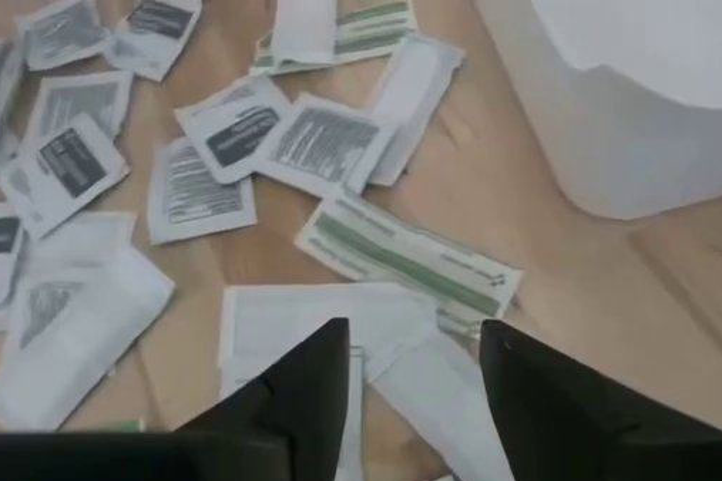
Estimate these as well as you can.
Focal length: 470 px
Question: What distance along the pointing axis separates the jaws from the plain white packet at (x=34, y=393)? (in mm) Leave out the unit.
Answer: 60

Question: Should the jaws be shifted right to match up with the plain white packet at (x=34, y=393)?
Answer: no

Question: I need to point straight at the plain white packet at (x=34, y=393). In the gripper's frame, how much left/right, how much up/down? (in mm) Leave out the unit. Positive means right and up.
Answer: (-152, -63)

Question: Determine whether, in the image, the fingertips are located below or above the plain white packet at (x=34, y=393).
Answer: above

